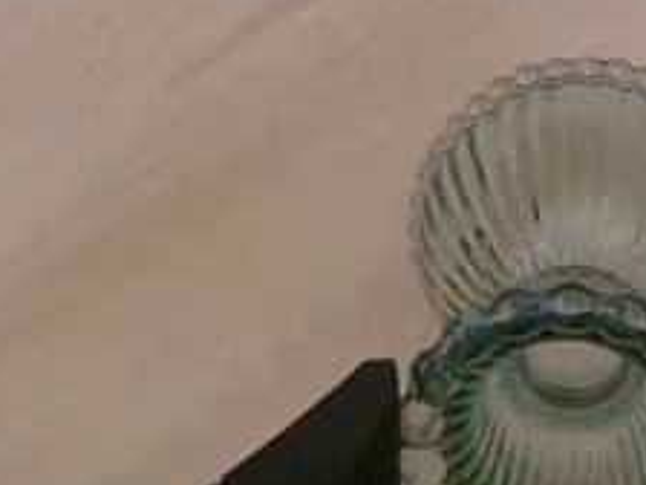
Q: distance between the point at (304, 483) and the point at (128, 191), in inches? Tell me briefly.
Looks like 6.7 in.
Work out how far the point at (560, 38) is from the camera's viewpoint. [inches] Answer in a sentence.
The point at (560, 38) sits about 8.7 in away.
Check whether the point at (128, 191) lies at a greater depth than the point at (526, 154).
Yes.
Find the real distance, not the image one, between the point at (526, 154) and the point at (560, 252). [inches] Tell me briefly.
~0.5 in
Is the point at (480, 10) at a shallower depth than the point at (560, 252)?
No.
